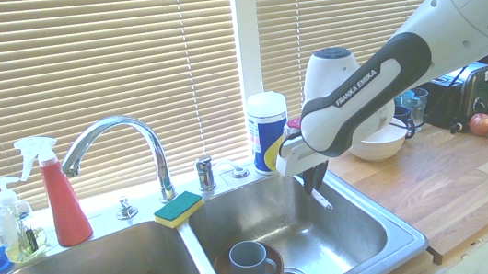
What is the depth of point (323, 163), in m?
0.806
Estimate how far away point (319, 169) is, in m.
0.811
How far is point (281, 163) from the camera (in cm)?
72.9
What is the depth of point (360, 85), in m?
0.498
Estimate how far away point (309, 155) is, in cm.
74.9
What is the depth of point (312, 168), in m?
0.791
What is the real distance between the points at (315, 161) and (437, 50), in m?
0.393
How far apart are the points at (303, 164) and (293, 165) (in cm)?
2.8
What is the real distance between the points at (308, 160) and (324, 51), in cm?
22.9
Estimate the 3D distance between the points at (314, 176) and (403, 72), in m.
0.414
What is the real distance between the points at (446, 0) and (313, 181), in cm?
50.0
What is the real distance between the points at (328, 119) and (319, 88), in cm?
12.0
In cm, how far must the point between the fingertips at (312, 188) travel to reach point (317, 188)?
1.4
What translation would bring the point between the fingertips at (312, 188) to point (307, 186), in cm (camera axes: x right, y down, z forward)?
-1.1, -0.6, -0.8
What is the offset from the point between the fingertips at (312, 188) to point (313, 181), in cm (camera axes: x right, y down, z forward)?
0.0, -2.1, -3.3
